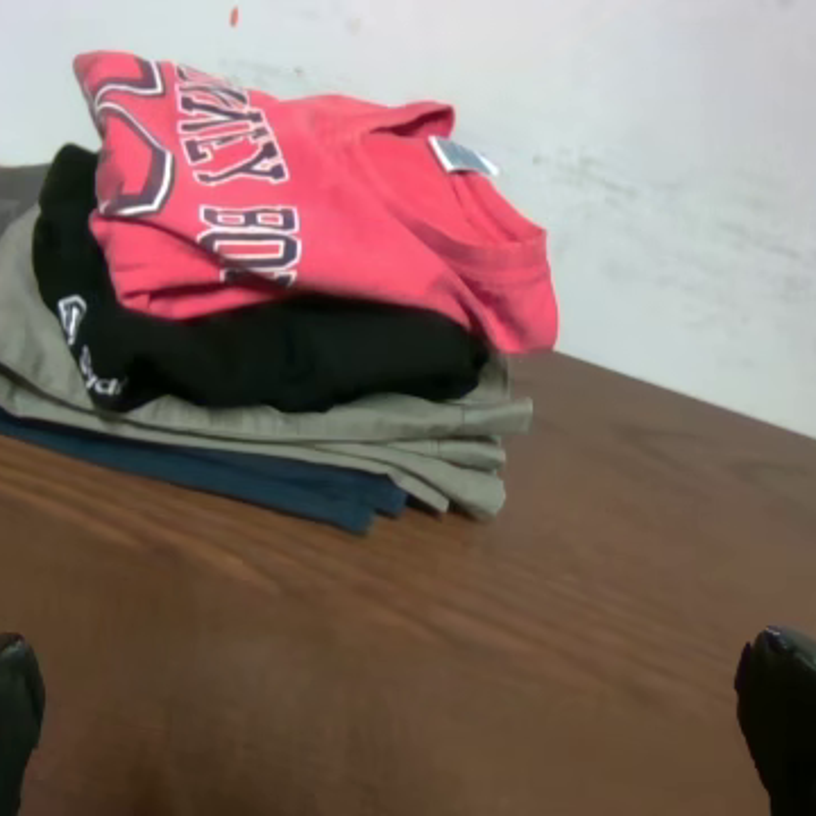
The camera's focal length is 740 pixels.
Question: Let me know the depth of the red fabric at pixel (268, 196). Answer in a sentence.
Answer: The distance between the camera and the red fabric comes out to 13.5 in.

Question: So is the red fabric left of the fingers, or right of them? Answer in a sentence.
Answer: To grasp the red fabric, the jaws have to slide left.

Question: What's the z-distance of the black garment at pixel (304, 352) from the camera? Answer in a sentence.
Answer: The range from the camera to the black garment at pixel (304, 352) is 13.4 in.

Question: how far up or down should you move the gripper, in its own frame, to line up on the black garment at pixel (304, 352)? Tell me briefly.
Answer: You'd move 2.1 in down.

